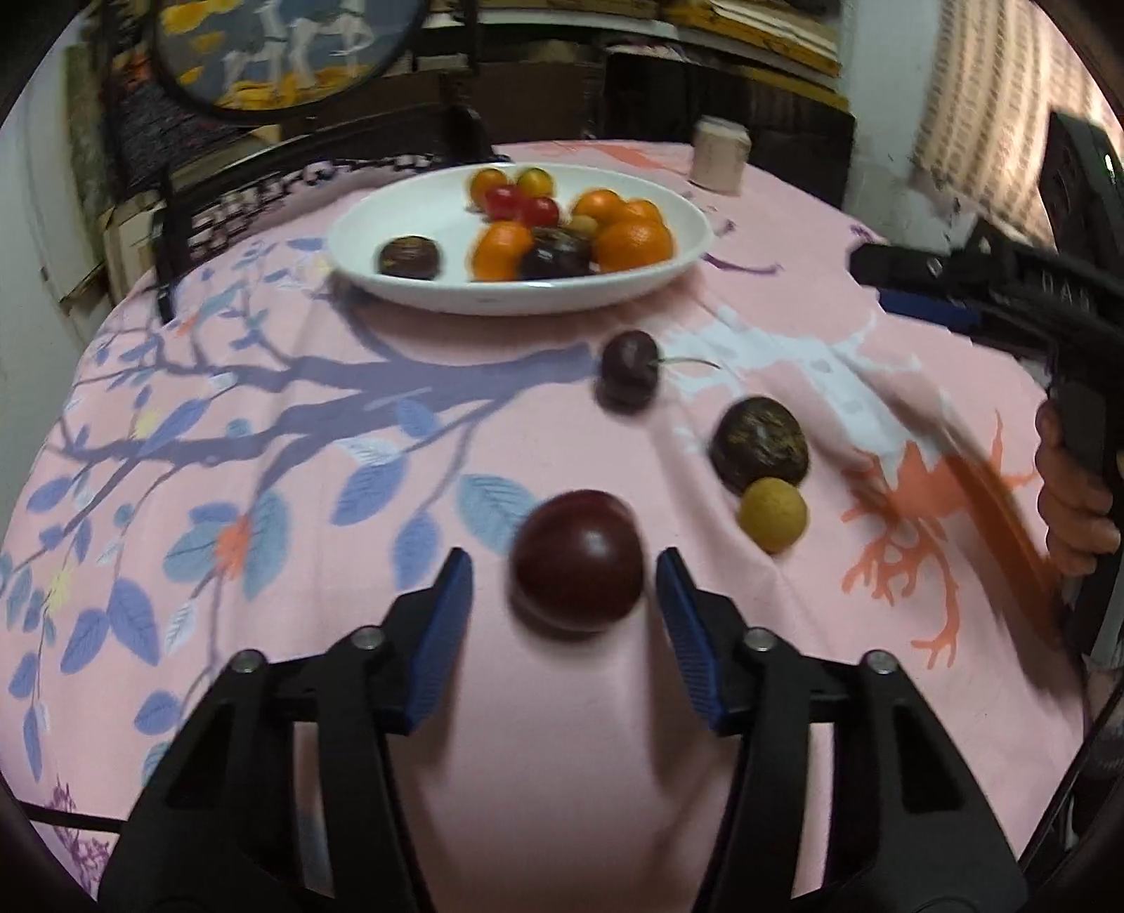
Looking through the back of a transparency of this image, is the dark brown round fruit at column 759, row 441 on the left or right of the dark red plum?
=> left
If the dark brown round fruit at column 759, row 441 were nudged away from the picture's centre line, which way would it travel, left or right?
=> right
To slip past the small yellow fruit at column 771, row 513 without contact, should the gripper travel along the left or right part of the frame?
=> left
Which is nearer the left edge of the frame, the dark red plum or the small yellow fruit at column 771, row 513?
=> the dark red plum
